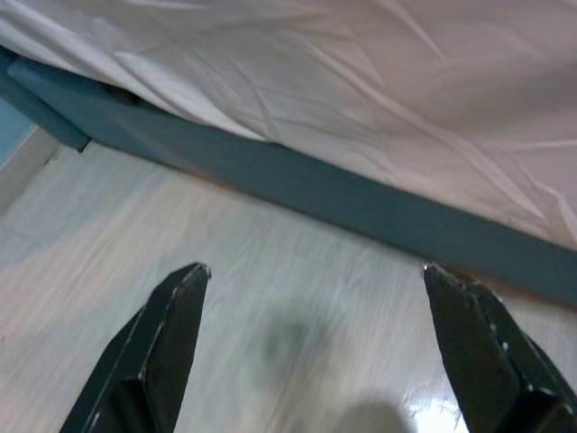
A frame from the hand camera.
Operator: Kindly provide the distance between the pale wooden floor at (270, 299) and the overhanging beige sheet at (405, 107). Give it in inches. A rough figure will do. Just the number.
Robot: 15
Operator: Kindly provide the distance between the spot at (199, 305) and the spot at (360, 287). Give it in inches. A rough figure will do. Just the number.
Robot: 17
Operator: Kindly provide the distance between the spot at (31, 235) and the spot at (73, 271). Give it in inches. A rough figure will do. Just the number.
Robot: 6
Operator: Kindly provide the distance between the spot at (553, 327) and the spot at (288, 202). Give it in inches. A rough figure will do. Just the number.
Robot: 15
Operator: Figure out whether the spot at (288, 202) or the overhanging beige sheet at (405, 107) is nearer the camera.
Robot: overhanging beige sheet at (405, 107)
Operator: In this picture, how far from the camera is the pale wooden floor at (270, 299)? Give it in inches. A rough figure will do. Just the number.
Robot: 21
Operator: Estimate depth: the spot at (31, 235). Give it in inches. A rough figure will do. Just the number.
Robot: 28
Operator: Less than 40 inches from the camera: is that where the spot at (360, 287) is?
Robot: yes
